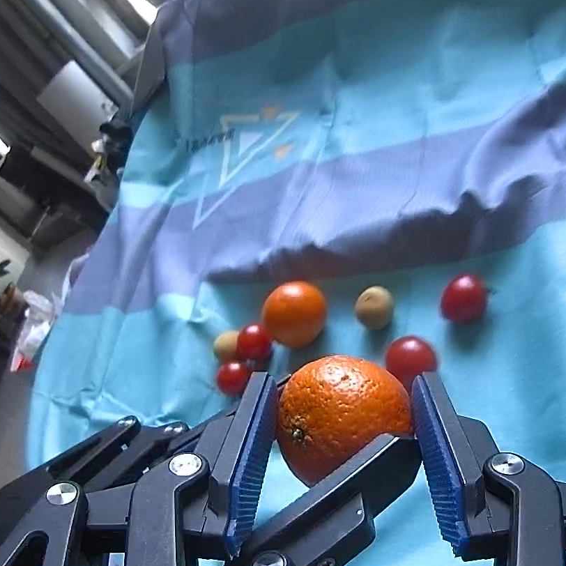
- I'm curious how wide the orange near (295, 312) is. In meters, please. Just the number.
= 0.044
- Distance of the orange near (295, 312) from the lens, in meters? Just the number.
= 0.284
